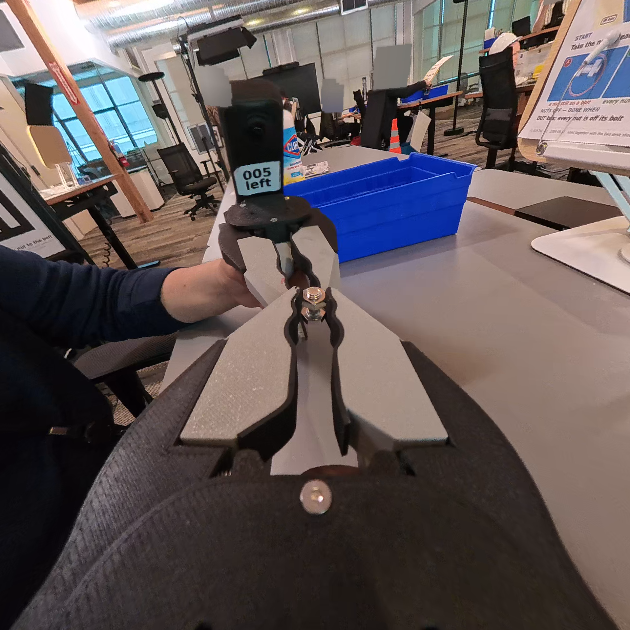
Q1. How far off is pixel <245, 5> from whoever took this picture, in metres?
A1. Maybe 4.706 metres.

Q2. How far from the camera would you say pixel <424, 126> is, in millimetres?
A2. Estimated at 3731 millimetres.

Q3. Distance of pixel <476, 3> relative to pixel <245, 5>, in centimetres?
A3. Roughly 431.8 centimetres in a straight line.

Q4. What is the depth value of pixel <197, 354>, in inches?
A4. 13.3 inches.

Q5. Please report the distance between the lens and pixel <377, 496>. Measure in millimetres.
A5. Pixel <377, 496> sits about 50 millimetres away.

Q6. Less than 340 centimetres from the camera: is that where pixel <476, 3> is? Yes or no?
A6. no

